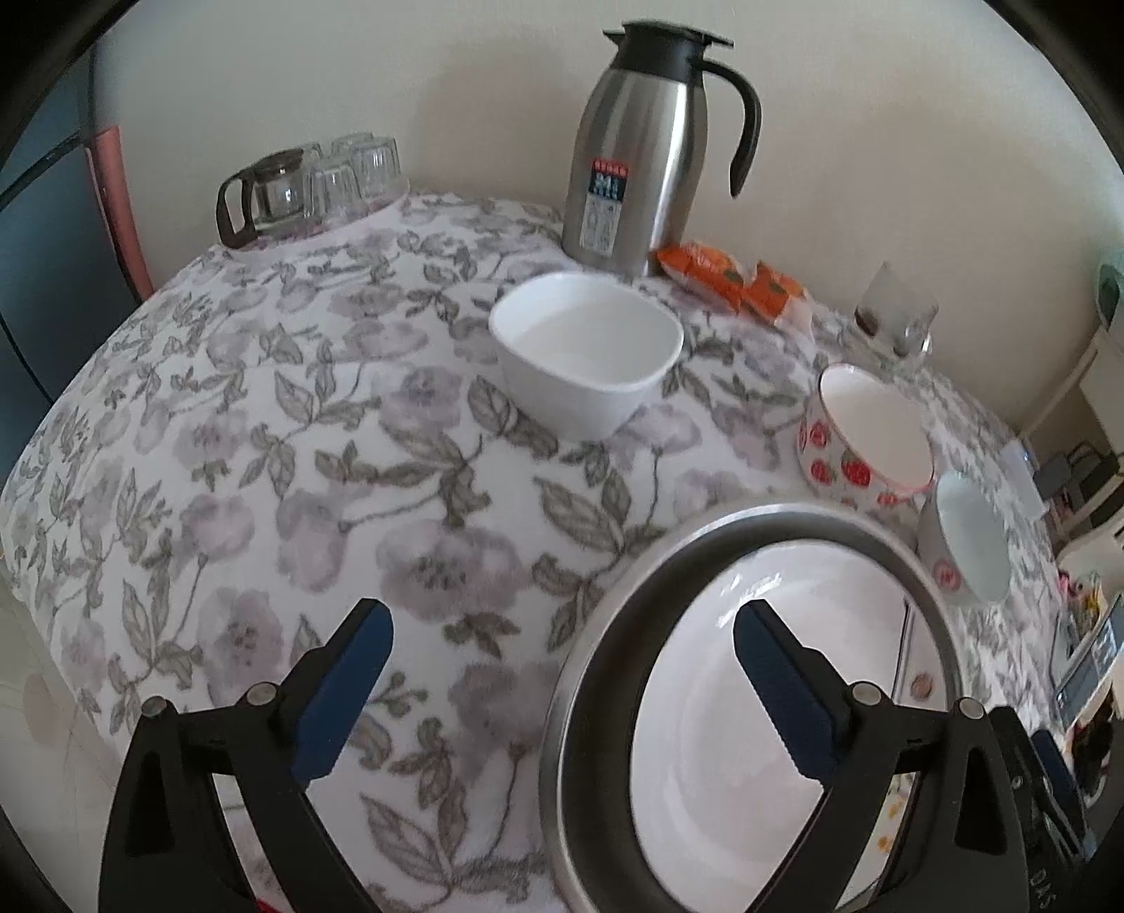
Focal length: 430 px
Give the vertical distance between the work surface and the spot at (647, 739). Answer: 5.9 centimetres
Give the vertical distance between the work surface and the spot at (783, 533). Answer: 6.0 centimetres
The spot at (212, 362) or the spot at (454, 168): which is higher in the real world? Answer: The spot at (454, 168)
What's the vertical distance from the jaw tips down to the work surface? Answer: 8.1 centimetres
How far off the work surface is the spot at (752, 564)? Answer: 6.0 centimetres
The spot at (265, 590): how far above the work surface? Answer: 0.0 centimetres
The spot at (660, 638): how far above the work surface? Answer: 5.9 centimetres
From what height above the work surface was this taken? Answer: 20.9 centimetres
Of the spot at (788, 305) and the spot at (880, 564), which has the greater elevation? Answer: The spot at (880, 564)
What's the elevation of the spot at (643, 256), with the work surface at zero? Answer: 2.4 centimetres
